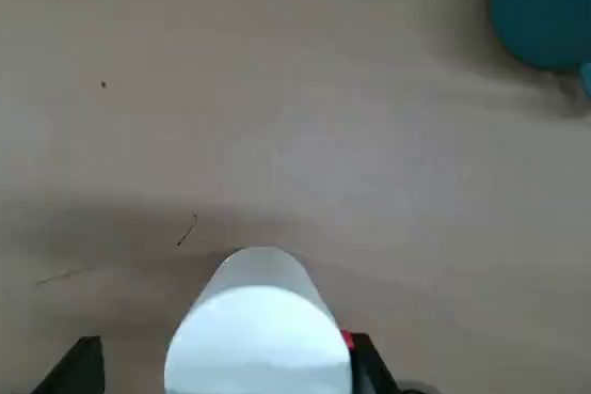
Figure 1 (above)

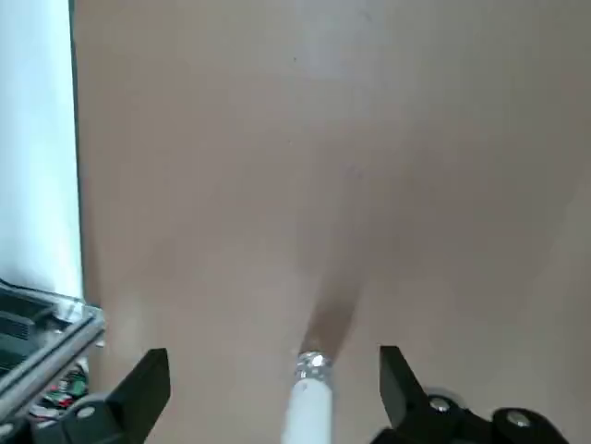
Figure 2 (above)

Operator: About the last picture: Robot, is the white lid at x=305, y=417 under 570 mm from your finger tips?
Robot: yes
